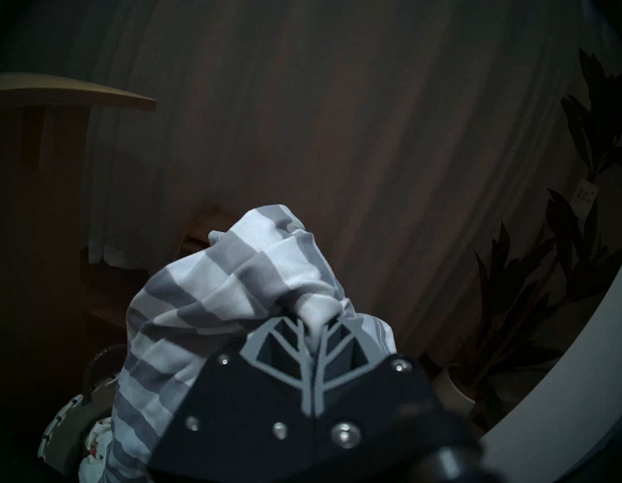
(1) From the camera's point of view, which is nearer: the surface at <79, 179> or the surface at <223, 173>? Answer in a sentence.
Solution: Checking the surface at <79, 179> against the surface at <223, 173>, the one with less depth is the surface at <79, 179>.
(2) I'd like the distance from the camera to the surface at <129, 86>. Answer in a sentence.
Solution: From where the picture was taken, the surface at <129, 86> is about 79.9 centimetres away.
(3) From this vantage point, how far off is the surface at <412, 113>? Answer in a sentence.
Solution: From where the picture was taken, the surface at <412, 113> is about 83.2 centimetres away.
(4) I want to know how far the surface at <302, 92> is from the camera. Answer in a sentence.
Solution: The distance from the camera to the surface at <302, 92> comes out to 85.5 centimetres.
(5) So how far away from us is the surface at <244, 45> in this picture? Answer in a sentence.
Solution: Measured from the camera, the surface at <244, 45> is 78.7 centimetres away.
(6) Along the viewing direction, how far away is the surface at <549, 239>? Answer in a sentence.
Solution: The depth of the surface at <549, 239> is 70.2 centimetres.
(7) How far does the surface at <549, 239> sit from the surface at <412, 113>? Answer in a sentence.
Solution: Measured point to point, the surface at <412, 113> and the surface at <549, 239> are 63.1 centimetres apart.
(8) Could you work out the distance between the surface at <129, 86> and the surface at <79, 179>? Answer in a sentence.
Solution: In the real scene, the surface at <129, 86> and the surface at <79, 179> are separated by 73.7 centimetres, point to point.
